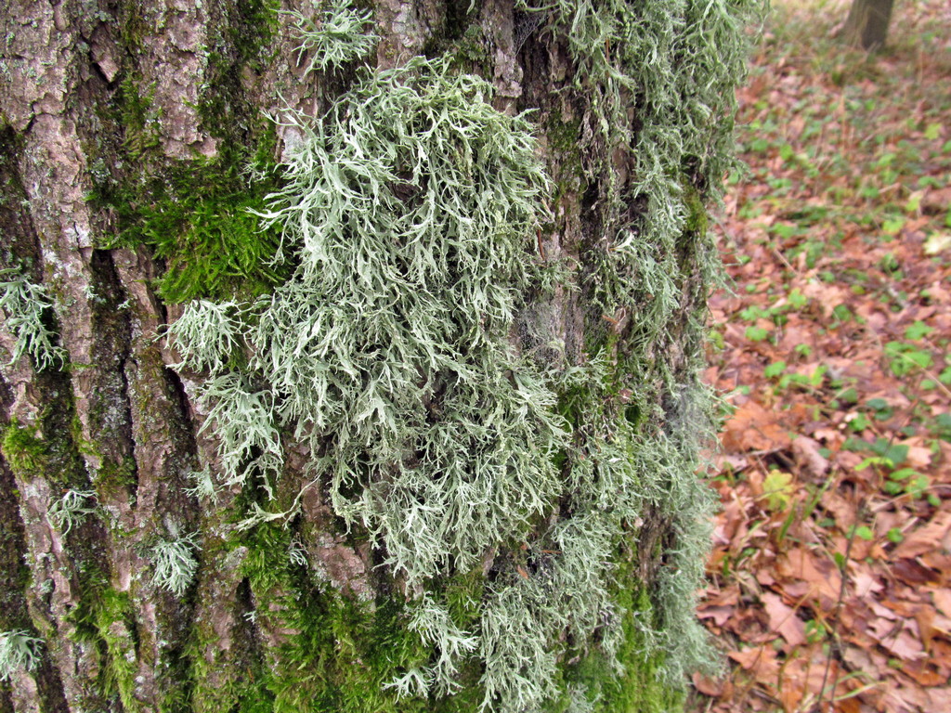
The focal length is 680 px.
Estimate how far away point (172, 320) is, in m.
0.34
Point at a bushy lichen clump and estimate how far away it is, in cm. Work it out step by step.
Location: (399, 321)
Edges: (403, 67), (410, 584)
Size in pixels = sqrt((410 - 403)^2 + (584 - 67)^2) = 517 px
Real size: about 26.0 cm
Distance = focal length * real size / size in pixels = 680 * 26.0 / 517 = 34.2 cm
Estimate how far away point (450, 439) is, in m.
0.37
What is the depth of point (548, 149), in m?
0.38
